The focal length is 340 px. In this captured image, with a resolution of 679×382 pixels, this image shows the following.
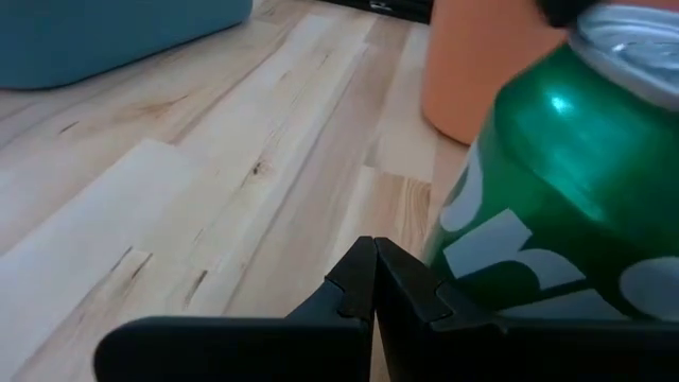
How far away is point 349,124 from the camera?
0.822 feet

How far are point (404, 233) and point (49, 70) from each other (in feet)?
0.821

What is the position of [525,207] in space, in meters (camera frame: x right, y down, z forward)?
(0.036, 0.003, 0.066)

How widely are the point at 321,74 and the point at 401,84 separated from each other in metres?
0.071

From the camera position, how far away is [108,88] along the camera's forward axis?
243mm

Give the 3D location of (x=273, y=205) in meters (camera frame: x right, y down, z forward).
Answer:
(-0.037, 0.006, 0.186)

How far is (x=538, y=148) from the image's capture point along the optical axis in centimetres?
6.6

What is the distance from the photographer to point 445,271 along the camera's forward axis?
87mm

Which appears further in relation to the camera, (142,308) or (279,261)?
(279,261)

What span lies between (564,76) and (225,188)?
6.50 inches

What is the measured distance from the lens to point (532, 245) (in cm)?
6.7

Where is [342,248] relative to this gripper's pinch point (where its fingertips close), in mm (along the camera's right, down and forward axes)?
(-10, 8, 61)

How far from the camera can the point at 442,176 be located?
8.72 inches

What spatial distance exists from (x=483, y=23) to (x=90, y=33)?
9.77 inches

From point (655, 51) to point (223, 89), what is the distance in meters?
0.256

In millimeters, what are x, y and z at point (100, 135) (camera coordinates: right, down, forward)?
(-148, -36, 207)

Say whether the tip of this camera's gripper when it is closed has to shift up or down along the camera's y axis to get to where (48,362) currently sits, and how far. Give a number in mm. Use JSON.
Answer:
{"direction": "down", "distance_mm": 40}

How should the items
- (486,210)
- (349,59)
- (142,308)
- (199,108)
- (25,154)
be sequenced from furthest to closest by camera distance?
(349,59) > (199,108) > (25,154) > (142,308) > (486,210)

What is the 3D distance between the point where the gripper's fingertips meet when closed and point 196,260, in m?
0.090

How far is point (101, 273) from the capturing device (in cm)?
14.5

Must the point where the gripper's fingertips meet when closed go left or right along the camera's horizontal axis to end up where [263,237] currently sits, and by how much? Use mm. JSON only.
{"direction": "left", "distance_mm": 49}

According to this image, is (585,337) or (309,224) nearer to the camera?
(585,337)

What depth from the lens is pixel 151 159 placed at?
198mm

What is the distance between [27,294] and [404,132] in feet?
0.737

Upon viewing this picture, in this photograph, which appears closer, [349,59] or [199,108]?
[199,108]

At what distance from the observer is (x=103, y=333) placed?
0.128 m

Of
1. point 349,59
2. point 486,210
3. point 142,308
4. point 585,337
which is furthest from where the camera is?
point 349,59
